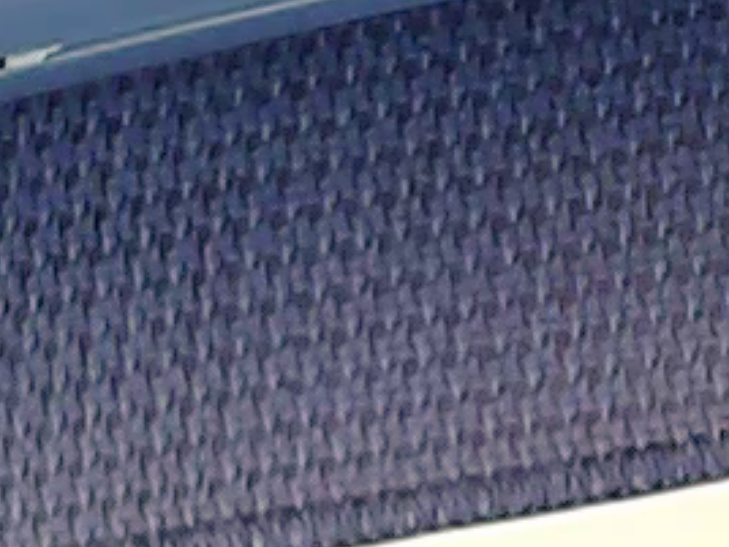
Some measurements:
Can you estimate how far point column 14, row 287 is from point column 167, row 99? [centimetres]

4.7 cm.

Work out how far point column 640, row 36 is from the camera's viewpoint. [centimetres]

32.9 cm.

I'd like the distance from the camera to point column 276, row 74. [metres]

0.339 m.

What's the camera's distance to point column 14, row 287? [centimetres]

34.9 cm.

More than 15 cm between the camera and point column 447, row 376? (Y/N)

Y.

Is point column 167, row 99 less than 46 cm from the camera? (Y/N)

Y.

